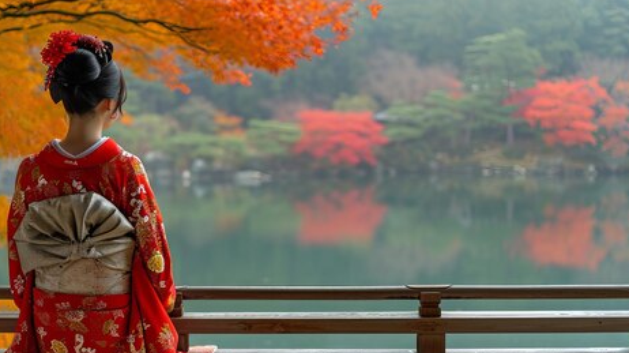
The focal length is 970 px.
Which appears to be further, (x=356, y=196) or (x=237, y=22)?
(x=356, y=196)

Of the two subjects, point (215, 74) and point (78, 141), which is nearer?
point (78, 141)

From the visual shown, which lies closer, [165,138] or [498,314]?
[498,314]

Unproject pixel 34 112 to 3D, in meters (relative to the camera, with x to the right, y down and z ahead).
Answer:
(-2.10, -0.48, 7.22)

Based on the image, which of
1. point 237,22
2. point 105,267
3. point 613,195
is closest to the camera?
point 105,267

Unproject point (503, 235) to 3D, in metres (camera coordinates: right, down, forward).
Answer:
(2.75, 0.86, 14.25)

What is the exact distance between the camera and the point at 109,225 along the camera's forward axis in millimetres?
3305

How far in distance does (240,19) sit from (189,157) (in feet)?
25.2

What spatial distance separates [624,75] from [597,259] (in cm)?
260

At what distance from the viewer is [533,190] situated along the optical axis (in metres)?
14.4

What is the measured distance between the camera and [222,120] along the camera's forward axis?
47.3 ft

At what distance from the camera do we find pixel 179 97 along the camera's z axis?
14141mm

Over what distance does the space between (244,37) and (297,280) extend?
23.1 ft

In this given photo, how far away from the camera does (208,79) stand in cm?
1432

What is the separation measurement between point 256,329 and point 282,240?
1069 centimetres

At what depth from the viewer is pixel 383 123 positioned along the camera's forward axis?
14.6m

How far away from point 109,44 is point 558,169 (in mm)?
11630

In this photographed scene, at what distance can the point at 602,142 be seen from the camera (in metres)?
13.8

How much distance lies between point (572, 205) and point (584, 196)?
0.21 metres

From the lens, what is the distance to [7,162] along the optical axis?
46.4 feet

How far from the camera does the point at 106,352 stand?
343 cm

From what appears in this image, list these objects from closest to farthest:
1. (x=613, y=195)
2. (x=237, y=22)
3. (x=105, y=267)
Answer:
(x=105, y=267) < (x=237, y=22) < (x=613, y=195)

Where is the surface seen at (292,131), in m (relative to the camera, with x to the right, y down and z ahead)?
(-0.34, -0.68, 14.58)
